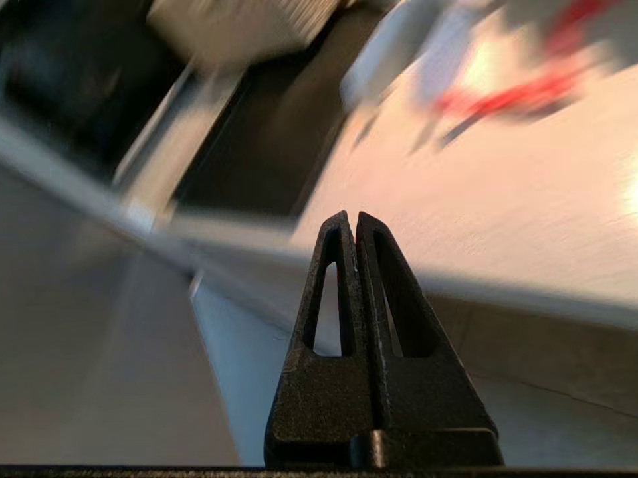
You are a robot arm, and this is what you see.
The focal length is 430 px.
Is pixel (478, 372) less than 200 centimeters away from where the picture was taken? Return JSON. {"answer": true}
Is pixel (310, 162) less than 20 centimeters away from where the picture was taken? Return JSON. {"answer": false}
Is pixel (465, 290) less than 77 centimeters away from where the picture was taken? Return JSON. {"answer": true}
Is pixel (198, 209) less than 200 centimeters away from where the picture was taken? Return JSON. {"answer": true}
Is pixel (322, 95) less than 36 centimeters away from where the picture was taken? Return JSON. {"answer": false}
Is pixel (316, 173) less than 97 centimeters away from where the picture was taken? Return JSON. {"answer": true}
